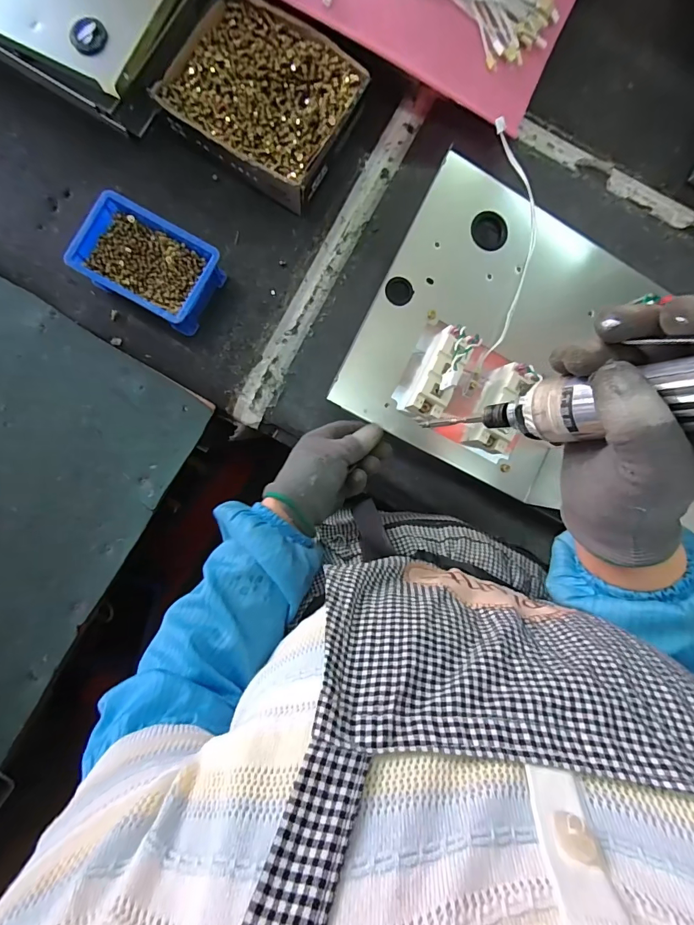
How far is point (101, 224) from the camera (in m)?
0.47
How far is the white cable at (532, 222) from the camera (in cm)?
47.5
